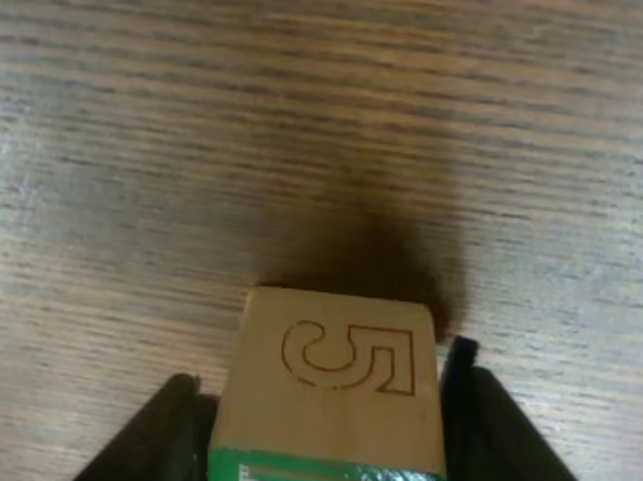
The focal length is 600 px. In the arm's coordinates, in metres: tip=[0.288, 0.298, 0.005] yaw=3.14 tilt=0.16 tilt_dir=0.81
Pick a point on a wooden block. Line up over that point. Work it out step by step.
Wooden block: pixel (327, 446)
Where the gripper would land: (290, 409)
Gap right in the picture ≈ 0.007 m
Gap up in the picture ≈ 0.012 m, ignoring height (the point only appears below the landing spot because of the viewpoint)
Picture right, in the arm's axes = (cos(yaw), sin(yaw)) = (cos(3.14), sin(3.14)) = (-1.000, 0.002)
Picture up, in the arm's axes = (-sin(yaw), cos(yaw)) = (-0.002, -1.000)
Move = gap right × picture right + gap up × picture up = 0.007 × (-1.000, 0.002) + 0.012 × (-0.002, -1.000) = (-0.007, -0.012) m
Goal = tip + move = (0.288, 0.298) + (-0.007, -0.012) = (0.281, 0.286) m
Distance to move = √((-0.007)² + (-0.012)²) = 0.014 m
Lined up already (within 0.02 m)? 0.014 < 0.02, so yes
